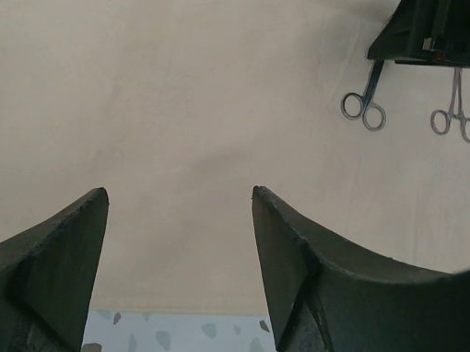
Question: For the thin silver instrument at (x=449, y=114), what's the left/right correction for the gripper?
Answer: 11.3 inches right

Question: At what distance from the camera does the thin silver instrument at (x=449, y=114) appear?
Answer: 15.6 inches

